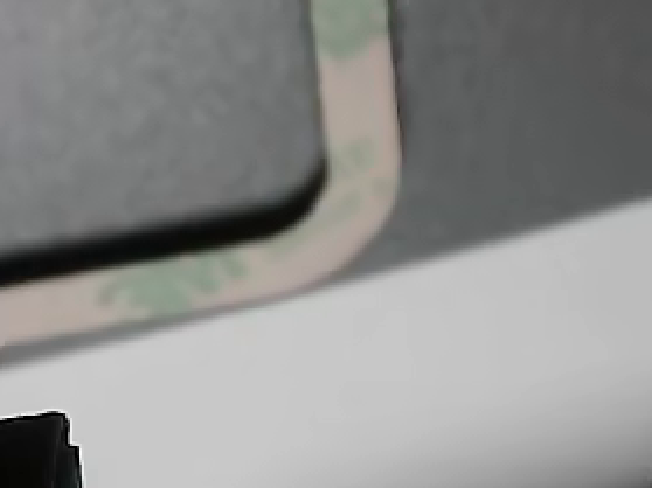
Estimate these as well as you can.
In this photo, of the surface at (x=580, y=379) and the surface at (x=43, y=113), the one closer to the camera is the surface at (x=43, y=113).
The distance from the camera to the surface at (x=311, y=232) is 24.9 cm.
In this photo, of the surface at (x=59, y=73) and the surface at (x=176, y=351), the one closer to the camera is the surface at (x=59, y=73).
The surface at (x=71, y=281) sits 24.7 cm from the camera.
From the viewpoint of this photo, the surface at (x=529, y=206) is 25.4 cm away.
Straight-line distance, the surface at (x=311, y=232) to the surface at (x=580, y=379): 6.4 cm.
